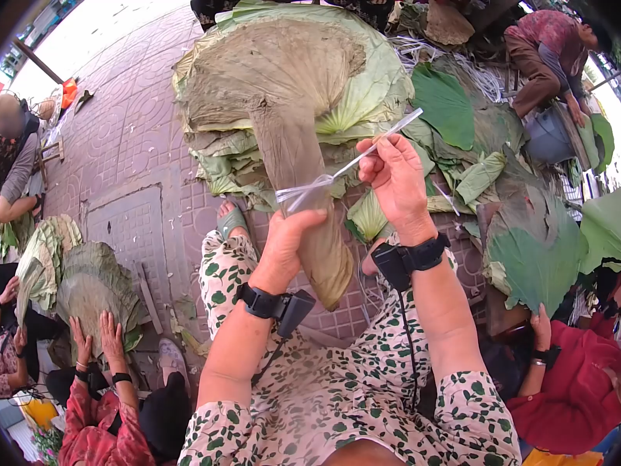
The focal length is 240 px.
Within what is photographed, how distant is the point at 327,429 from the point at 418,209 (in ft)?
0.92

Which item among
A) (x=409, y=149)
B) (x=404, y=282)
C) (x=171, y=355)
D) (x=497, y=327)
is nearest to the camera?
(x=409, y=149)

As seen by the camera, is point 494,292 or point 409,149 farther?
point 494,292

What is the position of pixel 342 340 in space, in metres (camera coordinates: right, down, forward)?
(0.098, 0.337, 0.694)

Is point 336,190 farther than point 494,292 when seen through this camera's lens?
Yes

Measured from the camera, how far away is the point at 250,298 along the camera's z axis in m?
0.29

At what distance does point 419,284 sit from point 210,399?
0.32m

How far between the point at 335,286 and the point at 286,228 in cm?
11.0

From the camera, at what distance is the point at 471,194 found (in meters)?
0.73

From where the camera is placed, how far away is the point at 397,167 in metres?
0.26

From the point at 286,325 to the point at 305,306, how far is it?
4.0cm

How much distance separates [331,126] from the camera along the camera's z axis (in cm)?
42.6

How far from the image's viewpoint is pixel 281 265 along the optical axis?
0.30 m

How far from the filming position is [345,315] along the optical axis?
734mm

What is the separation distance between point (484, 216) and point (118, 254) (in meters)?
1.23

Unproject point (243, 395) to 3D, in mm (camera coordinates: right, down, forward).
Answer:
(-97, 227, 271)

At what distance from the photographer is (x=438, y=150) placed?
77.2cm

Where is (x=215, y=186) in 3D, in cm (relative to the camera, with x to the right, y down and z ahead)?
(-32.0, -15.9, 75.2)

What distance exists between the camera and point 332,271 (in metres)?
0.33

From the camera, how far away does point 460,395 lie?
0.19 m

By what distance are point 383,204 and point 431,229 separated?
0.231 feet

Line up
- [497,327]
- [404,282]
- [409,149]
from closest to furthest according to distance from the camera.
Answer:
[409,149], [404,282], [497,327]

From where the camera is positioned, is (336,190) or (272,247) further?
(336,190)
